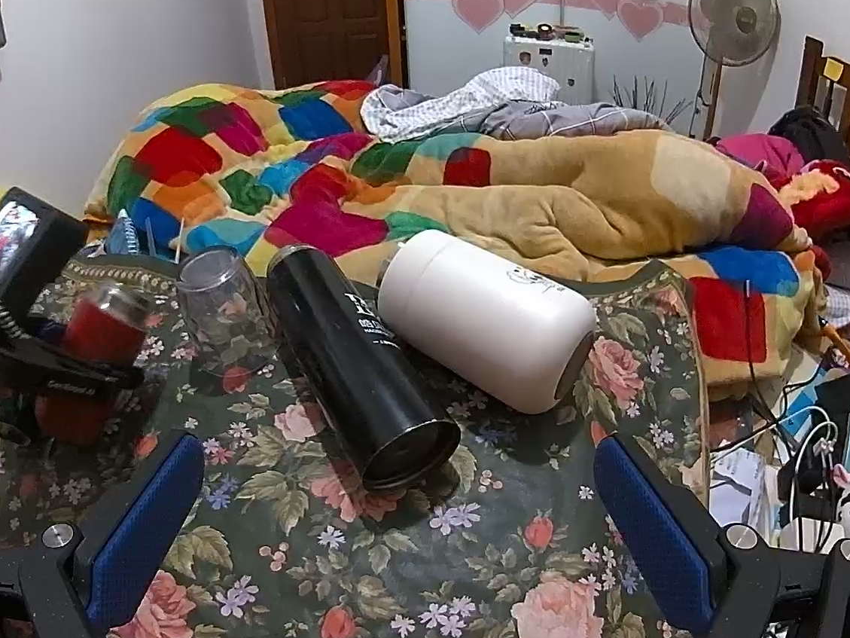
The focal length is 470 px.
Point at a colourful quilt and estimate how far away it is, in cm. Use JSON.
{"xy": [248, 170], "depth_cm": 85.0}
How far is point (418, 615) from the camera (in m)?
0.21
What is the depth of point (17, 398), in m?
0.29
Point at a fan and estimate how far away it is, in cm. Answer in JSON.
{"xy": [732, 1], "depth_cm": 102.7}
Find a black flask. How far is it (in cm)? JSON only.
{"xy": [385, 419], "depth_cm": 24.1}
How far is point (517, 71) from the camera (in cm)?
98.4
